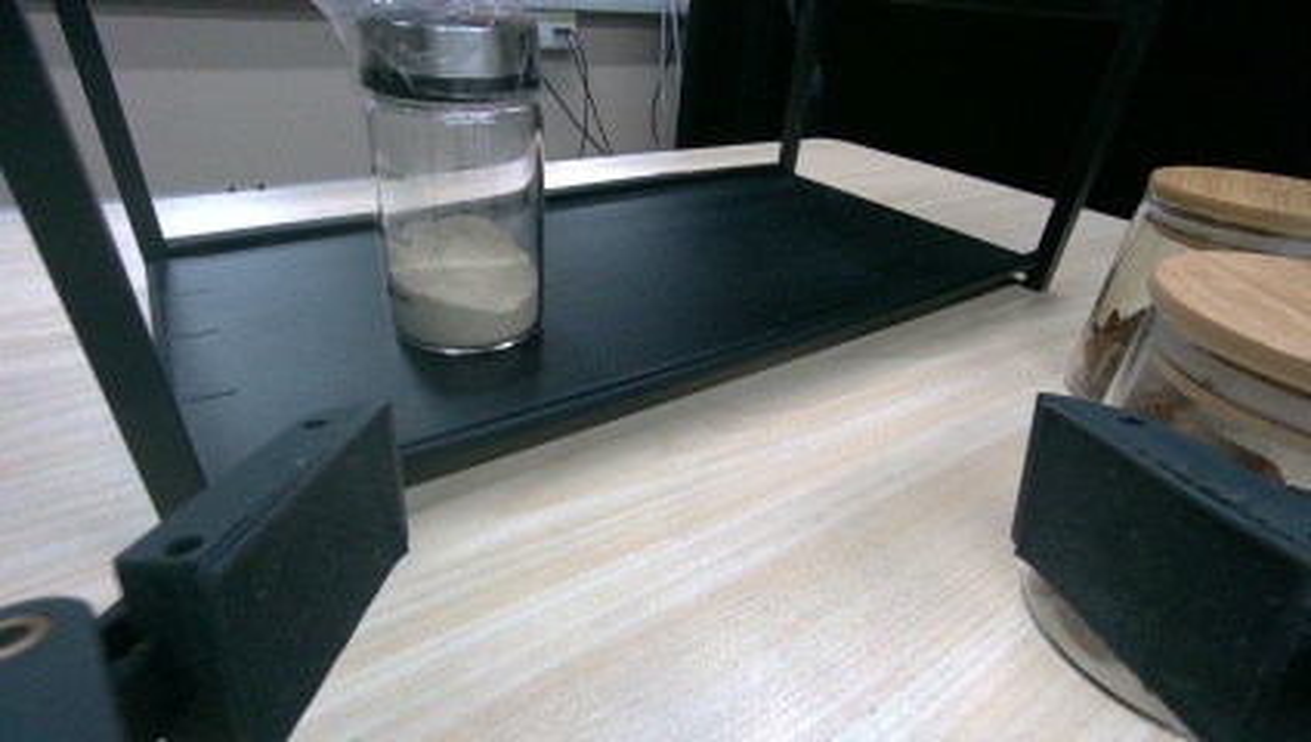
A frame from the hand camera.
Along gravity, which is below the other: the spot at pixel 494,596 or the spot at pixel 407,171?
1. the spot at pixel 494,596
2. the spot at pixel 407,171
1. the spot at pixel 494,596
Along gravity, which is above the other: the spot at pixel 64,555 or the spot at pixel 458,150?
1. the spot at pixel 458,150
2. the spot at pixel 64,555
1. the spot at pixel 458,150
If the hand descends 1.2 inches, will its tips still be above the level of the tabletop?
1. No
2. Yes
2. Yes
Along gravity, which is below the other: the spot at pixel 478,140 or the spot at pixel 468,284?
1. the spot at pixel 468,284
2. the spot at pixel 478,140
1. the spot at pixel 468,284
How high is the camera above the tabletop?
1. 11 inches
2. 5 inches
2. 5 inches
